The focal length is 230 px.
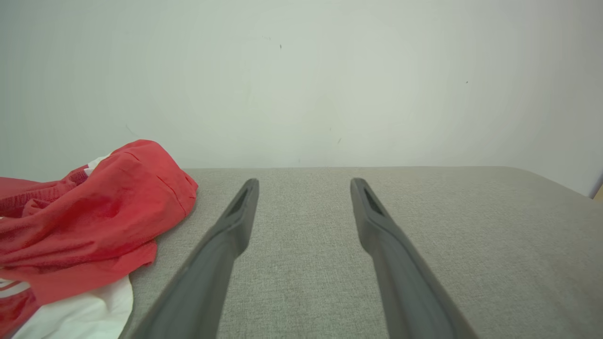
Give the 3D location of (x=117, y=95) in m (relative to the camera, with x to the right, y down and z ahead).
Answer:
(-0.467, -0.217, 0.560)

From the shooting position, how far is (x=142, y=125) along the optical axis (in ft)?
1.959

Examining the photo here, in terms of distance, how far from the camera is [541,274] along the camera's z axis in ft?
0.769

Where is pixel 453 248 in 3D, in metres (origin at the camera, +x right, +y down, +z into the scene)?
(0.177, 0.080, 0.260)

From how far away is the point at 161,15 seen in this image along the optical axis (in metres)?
0.503

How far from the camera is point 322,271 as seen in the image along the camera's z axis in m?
0.227

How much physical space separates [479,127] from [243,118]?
2.388 ft

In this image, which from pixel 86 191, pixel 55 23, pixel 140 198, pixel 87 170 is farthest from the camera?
pixel 55 23

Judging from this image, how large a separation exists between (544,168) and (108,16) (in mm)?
1420

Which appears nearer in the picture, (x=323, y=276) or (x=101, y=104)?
(x=323, y=276)

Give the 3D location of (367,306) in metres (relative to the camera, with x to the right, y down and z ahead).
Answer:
(0.058, 0.112, 0.199)

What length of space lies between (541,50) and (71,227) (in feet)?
3.576

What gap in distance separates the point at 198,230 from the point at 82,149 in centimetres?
60.3

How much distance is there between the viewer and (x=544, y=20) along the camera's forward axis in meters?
0.580

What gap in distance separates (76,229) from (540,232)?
54.3cm

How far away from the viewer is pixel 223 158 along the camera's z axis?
0.660 metres

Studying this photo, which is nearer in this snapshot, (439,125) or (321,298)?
(321,298)

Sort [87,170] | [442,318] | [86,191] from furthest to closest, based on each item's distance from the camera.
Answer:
1. [87,170]
2. [86,191]
3. [442,318]

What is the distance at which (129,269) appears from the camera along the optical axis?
0.673 feet

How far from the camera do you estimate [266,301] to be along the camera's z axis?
199mm

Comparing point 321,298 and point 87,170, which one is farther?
point 87,170

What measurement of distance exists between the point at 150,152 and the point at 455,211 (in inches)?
16.54

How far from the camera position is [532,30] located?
589 mm
